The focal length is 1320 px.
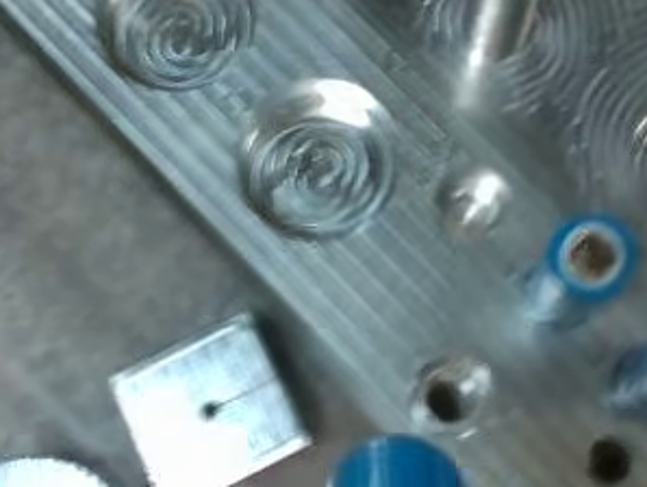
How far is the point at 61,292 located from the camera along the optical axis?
1.240 ft

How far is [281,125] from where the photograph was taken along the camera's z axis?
1.080 ft

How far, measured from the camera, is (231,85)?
0.33 metres

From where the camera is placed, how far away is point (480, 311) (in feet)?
1.04

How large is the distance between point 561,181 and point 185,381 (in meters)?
0.11

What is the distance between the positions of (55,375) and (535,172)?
5.80 inches

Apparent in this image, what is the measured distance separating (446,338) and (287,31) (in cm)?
8.6

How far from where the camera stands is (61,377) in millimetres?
373

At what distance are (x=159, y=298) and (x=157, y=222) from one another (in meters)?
0.02

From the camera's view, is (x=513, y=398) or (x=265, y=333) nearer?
(x=513, y=398)

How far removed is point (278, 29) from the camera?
33.3 centimetres

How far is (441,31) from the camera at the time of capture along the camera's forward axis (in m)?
0.33

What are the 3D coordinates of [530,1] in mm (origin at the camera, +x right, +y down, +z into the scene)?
(46, -53, 295)

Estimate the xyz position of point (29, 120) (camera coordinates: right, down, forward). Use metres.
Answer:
(-0.085, -0.036, 0.388)

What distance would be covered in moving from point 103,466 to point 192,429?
0.131ft

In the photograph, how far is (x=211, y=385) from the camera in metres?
0.34

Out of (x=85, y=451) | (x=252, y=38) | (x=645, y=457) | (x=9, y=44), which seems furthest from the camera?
(x=9, y=44)

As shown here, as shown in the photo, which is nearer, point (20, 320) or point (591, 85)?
point (591, 85)

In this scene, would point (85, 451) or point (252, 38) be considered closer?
point (252, 38)

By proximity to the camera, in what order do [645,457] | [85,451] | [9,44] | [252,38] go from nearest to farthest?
1. [645,457]
2. [252,38]
3. [85,451]
4. [9,44]

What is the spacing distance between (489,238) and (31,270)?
0.450 feet

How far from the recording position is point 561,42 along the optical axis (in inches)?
12.98

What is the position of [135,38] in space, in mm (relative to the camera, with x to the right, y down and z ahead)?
(-47, -51, 335)
